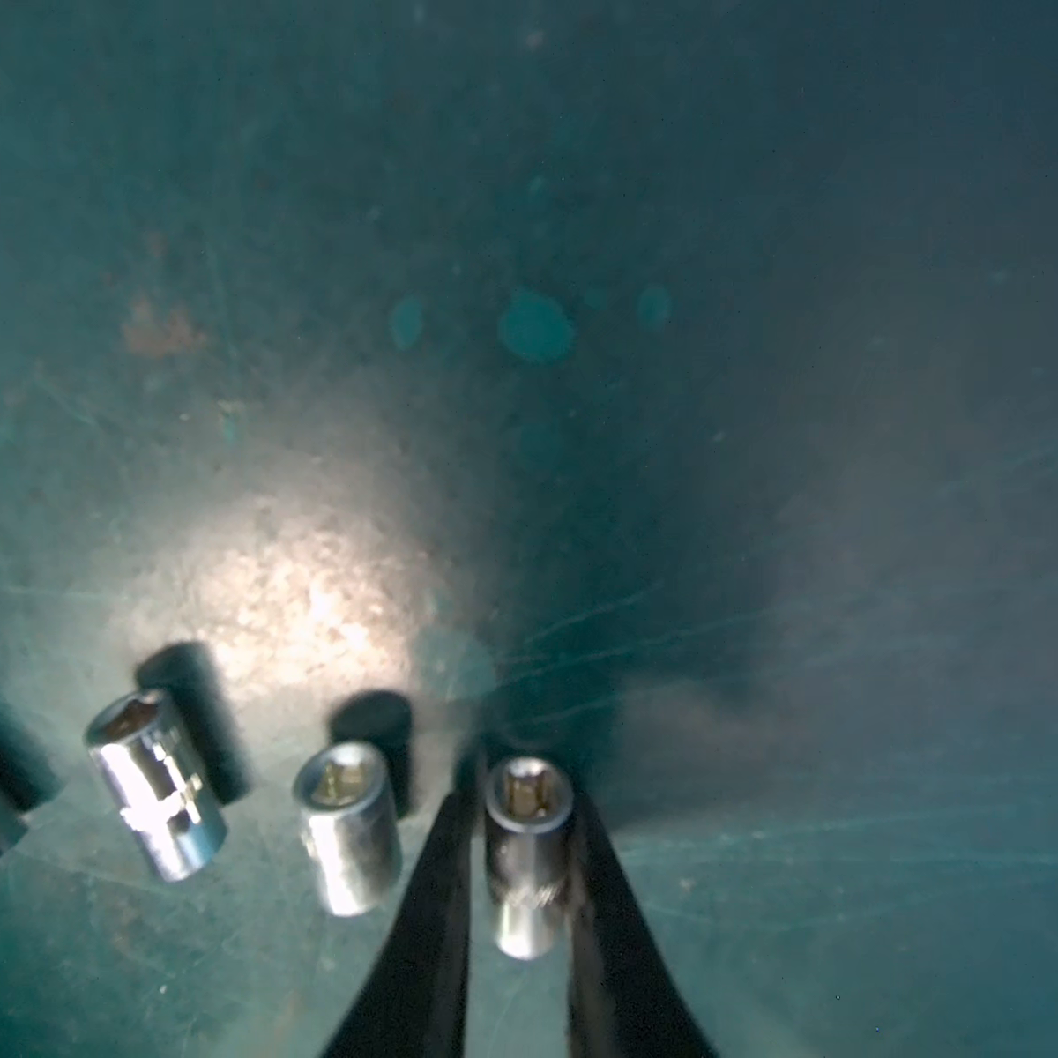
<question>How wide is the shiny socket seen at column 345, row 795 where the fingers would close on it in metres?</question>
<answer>0.013 meters.</answer>
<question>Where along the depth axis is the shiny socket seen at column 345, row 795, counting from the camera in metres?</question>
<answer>0.084 meters.</answer>
